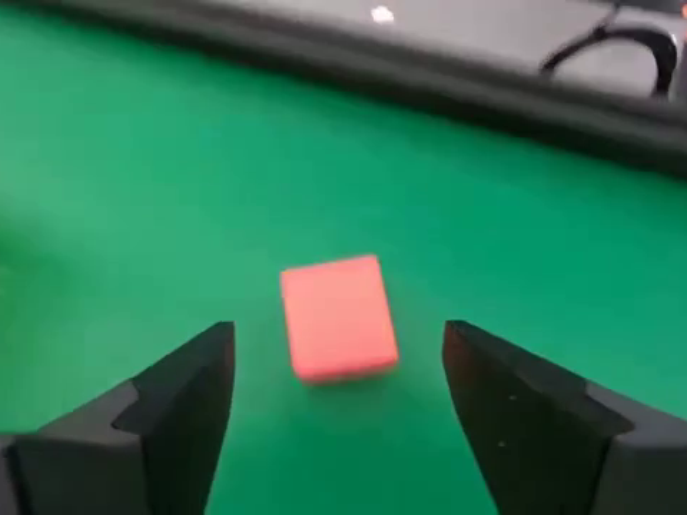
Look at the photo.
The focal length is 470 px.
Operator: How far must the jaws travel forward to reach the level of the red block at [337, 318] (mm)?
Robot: Approximately 23 mm.
